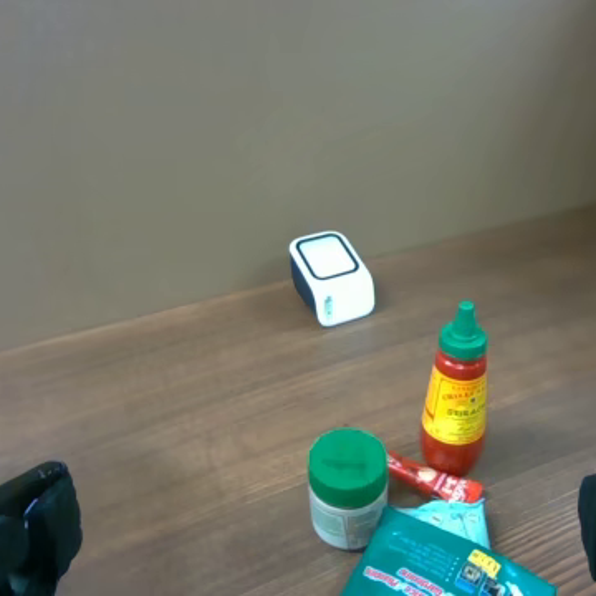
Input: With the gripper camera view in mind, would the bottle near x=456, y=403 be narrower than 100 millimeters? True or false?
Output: True
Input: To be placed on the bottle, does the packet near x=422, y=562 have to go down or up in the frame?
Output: Up
